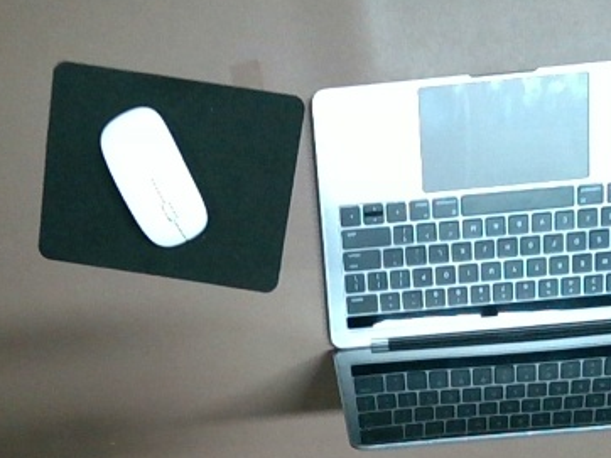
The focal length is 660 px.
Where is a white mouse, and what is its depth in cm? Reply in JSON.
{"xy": [149, 168], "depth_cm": 51.8}
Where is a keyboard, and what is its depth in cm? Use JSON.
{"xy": [478, 249], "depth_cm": 53.9}
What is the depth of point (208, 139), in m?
0.535
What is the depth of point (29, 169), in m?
0.544
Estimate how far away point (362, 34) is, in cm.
51.5
